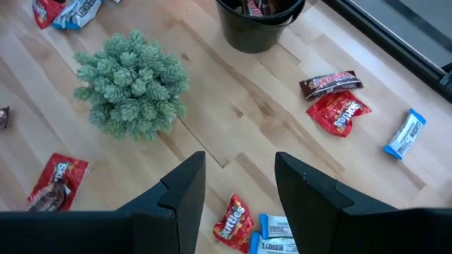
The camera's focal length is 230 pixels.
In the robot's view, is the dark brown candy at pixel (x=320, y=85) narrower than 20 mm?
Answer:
no
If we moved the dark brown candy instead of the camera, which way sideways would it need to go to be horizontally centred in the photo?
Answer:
left
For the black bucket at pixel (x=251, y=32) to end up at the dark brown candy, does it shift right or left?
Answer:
right
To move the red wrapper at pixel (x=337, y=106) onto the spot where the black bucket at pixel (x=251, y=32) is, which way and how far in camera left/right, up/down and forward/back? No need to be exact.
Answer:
left by 147 mm, up by 108 mm, back by 34 mm
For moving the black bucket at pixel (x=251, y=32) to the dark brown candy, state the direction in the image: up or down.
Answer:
down
